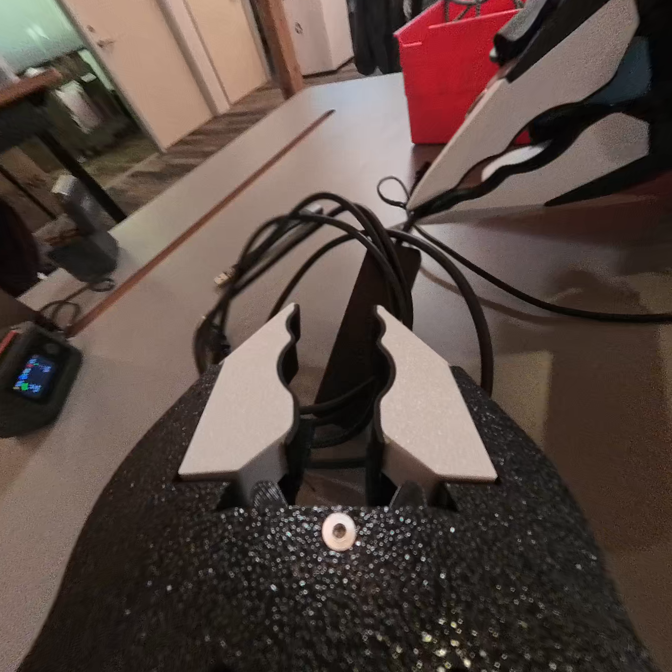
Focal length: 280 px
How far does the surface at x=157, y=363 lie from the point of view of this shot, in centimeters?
Around 23.5 centimeters.
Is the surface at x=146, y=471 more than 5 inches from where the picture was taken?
No
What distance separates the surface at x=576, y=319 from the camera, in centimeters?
Depth: 17.2 centimeters.
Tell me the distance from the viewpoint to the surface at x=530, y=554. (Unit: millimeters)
I'd say 50 millimeters.
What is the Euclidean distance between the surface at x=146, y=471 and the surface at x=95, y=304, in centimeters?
About 34.5 centimeters.
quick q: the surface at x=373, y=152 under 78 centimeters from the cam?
Yes
